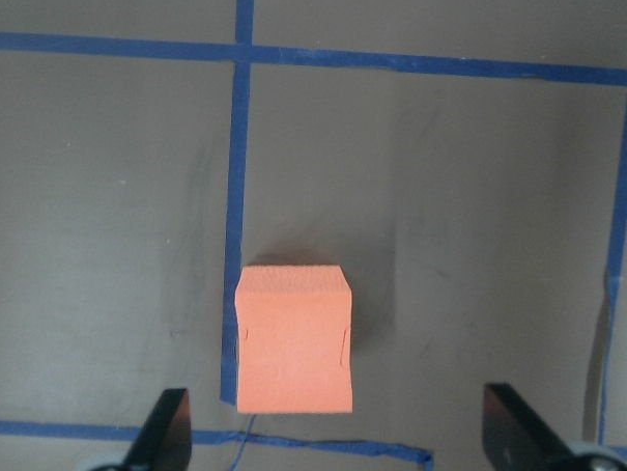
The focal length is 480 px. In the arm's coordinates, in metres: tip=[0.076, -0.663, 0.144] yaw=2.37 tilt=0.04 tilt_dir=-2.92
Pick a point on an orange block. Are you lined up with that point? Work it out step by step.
Orange block: at (293, 309)
Going straight down, the gripper lands at: (318, 326)
Error right in the image ≈ -0.013 m
Error up in the image ≈ 0.009 m
Image right, in the arm's axes = (cos(yaw), sin(yaw)) = (cos(2.37), sin(2.37)) = (-0.717, 0.697)
Image up, in the arm's axes = (-sin(yaw), cos(yaw)) = (-0.697, -0.717)
Move = error right × image right + error up × image up = -0.013 × (-0.717, 0.697) + 0.009 × (-0.697, -0.717) = (0.003, -0.016) m
Goal = tip + move = (0.076, -0.663) + (0.003, -0.016) = (0.079, -0.679) m
Distance to move = √(0.003² + (-0.016)²) = 0.016 m
Lined up (within 0.02 m)? 0.016 < 0.02, so yes
